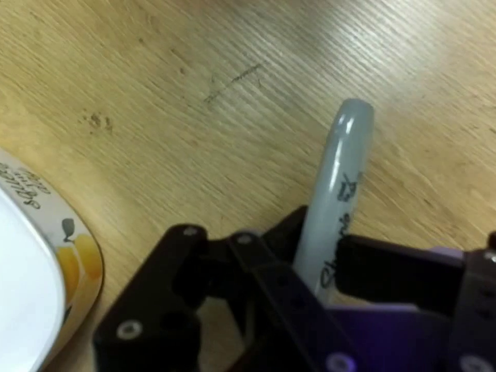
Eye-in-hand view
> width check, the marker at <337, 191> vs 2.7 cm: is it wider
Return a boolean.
False
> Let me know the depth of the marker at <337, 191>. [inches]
Approx. 5.4 in.
